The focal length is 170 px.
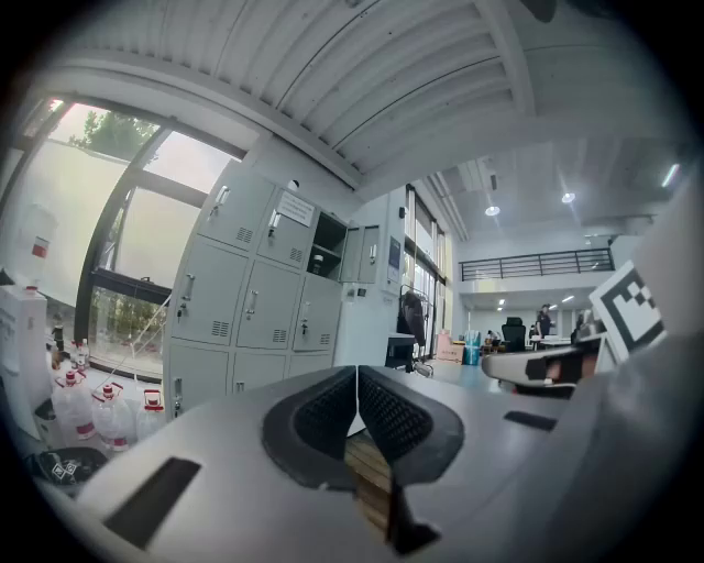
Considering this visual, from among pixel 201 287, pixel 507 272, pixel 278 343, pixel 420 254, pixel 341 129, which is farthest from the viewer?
pixel 507 272

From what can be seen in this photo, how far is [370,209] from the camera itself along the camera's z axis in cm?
215.3

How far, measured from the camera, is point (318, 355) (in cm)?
94.0

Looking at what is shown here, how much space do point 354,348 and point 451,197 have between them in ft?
17.512

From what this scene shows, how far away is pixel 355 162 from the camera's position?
172.6cm

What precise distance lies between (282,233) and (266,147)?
3.599 feet

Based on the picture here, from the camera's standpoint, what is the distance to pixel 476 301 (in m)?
5.397

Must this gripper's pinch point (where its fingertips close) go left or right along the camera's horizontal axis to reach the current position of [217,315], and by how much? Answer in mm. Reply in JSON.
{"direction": "left", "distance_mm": 604}

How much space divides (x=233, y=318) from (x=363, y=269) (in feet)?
2.531

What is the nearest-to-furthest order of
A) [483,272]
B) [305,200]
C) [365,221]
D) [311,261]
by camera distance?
[305,200] < [311,261] < [365,221] < [483,272]

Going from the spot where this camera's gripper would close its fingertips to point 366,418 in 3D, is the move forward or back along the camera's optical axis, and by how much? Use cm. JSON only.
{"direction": "back", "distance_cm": 1.8}

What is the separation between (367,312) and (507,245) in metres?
6.516

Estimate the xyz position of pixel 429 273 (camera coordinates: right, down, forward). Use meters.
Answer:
(2.065, -0.252, 4.302)

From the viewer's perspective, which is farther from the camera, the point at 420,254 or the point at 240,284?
the point at 420,254

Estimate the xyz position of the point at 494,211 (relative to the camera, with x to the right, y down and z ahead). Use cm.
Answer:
(448.9, -226.9, 413.6)

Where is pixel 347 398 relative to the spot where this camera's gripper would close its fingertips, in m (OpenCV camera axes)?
(-0.012, 0.021, -0.016)

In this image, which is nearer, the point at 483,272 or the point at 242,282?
the point at 242,282

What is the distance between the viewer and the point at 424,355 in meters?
3.542

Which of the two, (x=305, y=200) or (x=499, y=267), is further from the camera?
(x=499, y=267)

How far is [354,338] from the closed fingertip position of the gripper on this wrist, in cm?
103.8

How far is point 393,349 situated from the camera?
2.245 m

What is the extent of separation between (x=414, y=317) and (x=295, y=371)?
6.724 feet

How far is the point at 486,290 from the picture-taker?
4.897m

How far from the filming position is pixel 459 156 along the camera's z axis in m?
1.117

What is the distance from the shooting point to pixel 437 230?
5.236 m

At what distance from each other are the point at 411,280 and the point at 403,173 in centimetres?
237.8

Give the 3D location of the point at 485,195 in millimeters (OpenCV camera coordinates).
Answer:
(3851, -2561, 3774)
